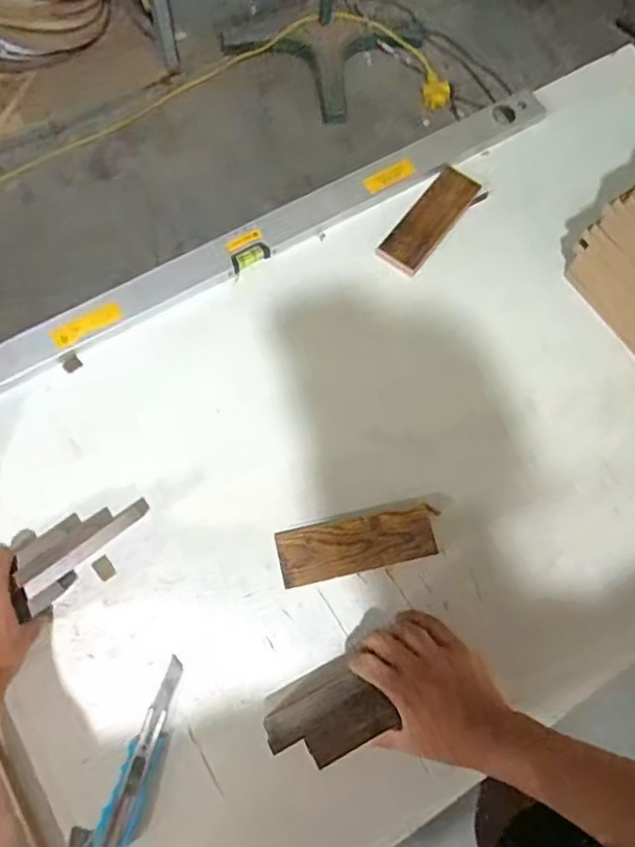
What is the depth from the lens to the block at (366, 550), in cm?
73.0
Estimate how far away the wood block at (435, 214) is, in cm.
87.3
